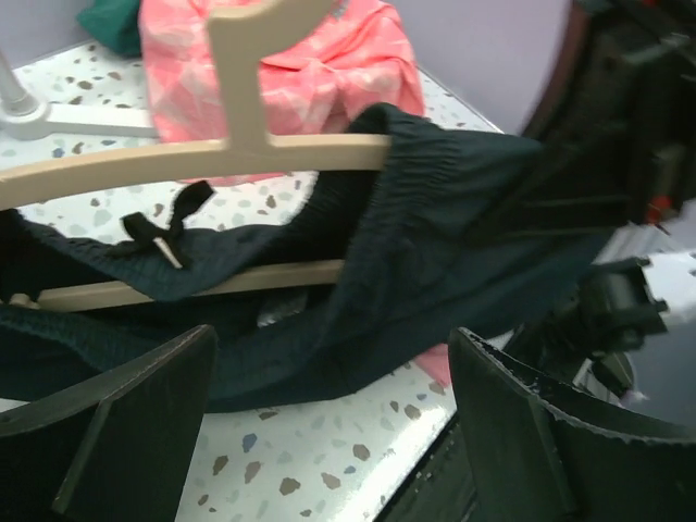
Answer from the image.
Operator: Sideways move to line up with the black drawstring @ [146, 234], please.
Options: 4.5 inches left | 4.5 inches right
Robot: 4.5 inches left
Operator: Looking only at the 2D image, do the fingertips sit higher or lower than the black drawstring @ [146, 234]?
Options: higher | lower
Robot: lower
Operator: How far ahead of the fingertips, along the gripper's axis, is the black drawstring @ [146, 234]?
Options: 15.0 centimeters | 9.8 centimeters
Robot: 9.8 centimeters
